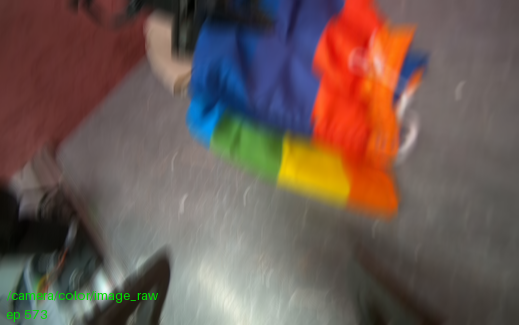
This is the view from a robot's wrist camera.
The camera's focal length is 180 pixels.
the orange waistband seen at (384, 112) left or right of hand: right
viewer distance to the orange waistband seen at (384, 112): 7.7 in
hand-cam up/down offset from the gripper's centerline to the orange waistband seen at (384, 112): up: 1.6 in
